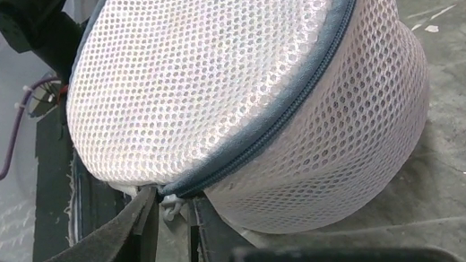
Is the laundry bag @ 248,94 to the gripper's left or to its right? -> right
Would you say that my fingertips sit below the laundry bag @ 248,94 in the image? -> yes
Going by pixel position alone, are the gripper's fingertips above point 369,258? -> yes
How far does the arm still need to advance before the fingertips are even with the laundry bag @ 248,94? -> 1.8 centimeters
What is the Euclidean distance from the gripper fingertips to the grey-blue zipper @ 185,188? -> 1.4 centimeters
